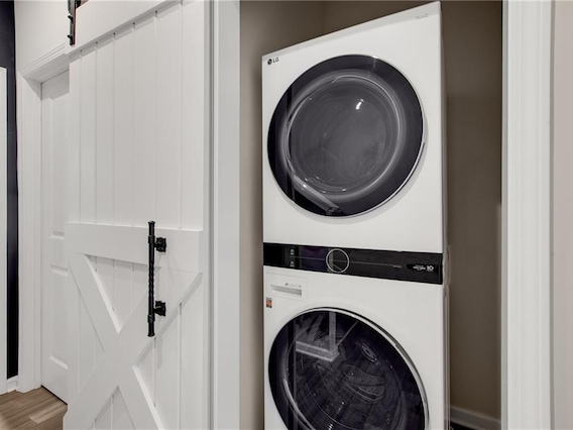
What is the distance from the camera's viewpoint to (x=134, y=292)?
4.41 ft

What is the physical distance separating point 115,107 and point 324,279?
1172 millimetres

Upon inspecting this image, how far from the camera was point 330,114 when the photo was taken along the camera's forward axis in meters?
1.15

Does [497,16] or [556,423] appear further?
[497,16]

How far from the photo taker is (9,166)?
203cm

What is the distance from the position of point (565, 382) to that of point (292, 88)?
1128 millimetres

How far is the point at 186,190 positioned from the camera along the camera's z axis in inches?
46.3

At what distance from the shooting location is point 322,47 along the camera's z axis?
1169mm

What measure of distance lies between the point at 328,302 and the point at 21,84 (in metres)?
2.37

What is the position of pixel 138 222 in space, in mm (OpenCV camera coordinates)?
(-620, 32, 1333)

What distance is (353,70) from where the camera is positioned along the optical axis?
111 centimetres

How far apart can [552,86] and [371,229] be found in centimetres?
57

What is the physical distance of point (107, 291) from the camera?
1462mm

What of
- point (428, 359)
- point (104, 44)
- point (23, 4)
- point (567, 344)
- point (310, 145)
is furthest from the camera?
point (23, 4)

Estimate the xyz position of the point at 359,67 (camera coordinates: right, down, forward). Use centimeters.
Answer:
(24, -50, 109)

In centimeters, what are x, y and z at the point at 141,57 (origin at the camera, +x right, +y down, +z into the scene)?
(-60, -65, 131)

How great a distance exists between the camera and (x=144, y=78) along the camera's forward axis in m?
1.30

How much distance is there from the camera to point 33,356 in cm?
209

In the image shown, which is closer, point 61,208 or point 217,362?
point 217,362

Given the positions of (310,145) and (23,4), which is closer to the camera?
(310,145)

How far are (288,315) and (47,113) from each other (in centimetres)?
208

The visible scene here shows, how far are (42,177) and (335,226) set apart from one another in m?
2.05

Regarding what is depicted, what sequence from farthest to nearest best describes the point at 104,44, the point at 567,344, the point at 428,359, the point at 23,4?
the point at 23,4 → the point at 104,44 → the point at 428,359 → the point at 567,344
